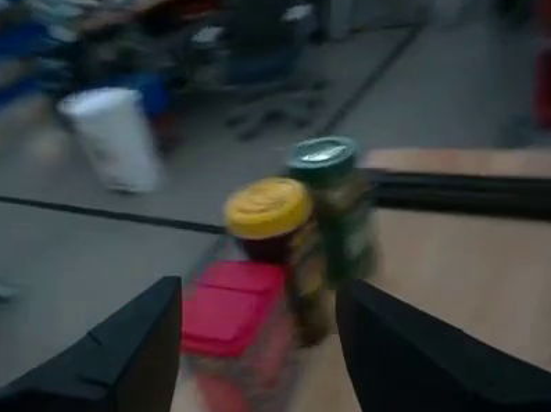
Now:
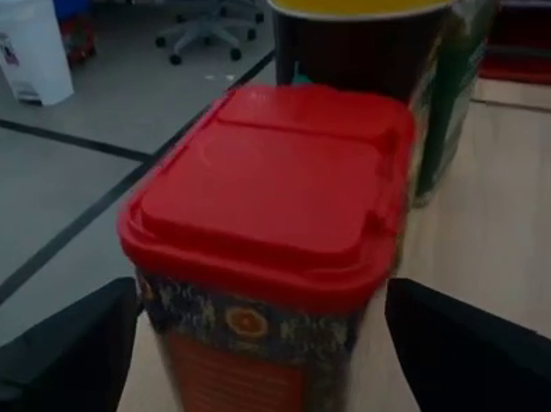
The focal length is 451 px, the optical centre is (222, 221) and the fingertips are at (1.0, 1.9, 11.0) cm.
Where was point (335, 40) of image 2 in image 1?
[260, 246]
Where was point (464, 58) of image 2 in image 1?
[345, 219]
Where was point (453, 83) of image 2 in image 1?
[342, 234]
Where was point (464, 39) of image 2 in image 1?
[341, 211]
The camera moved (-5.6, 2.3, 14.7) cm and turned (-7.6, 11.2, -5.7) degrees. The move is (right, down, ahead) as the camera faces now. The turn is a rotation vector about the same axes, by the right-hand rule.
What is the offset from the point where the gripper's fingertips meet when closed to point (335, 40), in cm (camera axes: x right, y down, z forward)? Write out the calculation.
Same point in image 1: (260, 246)
Lens distortion: small
With the camera's turn undone = (260, 246) rotated by (7.6, -11.2, 5.7) degrees = (172, 185)
Disparity in x = 172 - 335 = -163 px
Pixels from centre = 172 - 222 = -50 px
Depth = (focal length * move right - pixels from centre * move ahead) / disparity = (451 * (-5.6) - (-50) * 14.7) / (-163) = (-2525.6 - (-735)) / (-163) = -1790.6 / (-163) = 11.0 cm
Right of the camera = (x - centre x) * depth / focal length = (335 - 222) * 11.0 / 451 = 2.8 cm
Down from the camera = (y - centre y) * depth / focal length = (40 - 221) * 11.0 / 451 = -4.4 cm
Offset = (right, down, depth) - fingertips = (2.8, -4.4, 11.0) - (1.0, 1.9, 11.0) = (1.8, -6.3, 0.0) cm
Between the fingers? no
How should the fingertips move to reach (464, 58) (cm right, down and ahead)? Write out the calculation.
Same point in image 1: (345, 219)
Lens distortion: small
With the camera's turn undone = (345, 219) rotated by (7.6, -11.2, 5.7) degrees = (257, 167)
Disparity in x = 257 - 464 = -207 px
Pixels from centre = 257 - 222 = 35 px
Depth = (focal length * move right - pixels from centre * move ahead) / disparity = (451 * (-5.6) - 35 * 14.7) / (-207) = (-2525.6 - 514.5) / (-207) = -3040.1 / (-207) = 14.7 cm
Right of the camera = (x - centre x) * depth / focal length = (464 - 222) * 14.7 / 451 = 7.9 cm
Down from the camera = (y - centre y) * depth / focal length = (58 - 221) * 14.7 / 451 = -5.3 cm
Offset = (right, down, depth) - fingertips = (7.9, -5.3, 14.7) - (1.0, 1.9, 11.0) = (6.9, -7.2, 3.7) cm
Between the fingers? no
